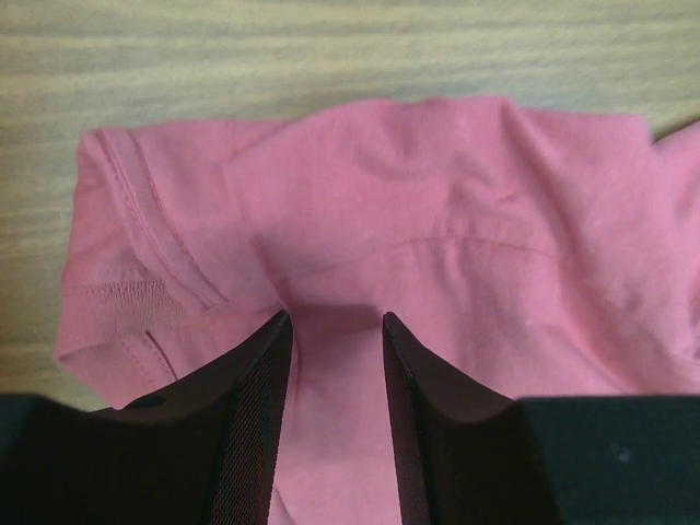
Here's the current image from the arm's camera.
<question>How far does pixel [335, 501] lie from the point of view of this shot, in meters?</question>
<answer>Close to 0.171 m.</answer>
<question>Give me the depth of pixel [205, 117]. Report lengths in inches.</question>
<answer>The depth is 5.6 in.</answer>
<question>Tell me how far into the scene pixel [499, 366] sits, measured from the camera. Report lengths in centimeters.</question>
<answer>Looks like 16.6 cm.</answer>
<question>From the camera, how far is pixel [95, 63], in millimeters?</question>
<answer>136 mm, roughly.</answer>
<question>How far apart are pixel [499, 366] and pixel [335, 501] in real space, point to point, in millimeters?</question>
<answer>About 85 mm, straight-line.</answer>
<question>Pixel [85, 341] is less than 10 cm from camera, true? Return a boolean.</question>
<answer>False</answer>
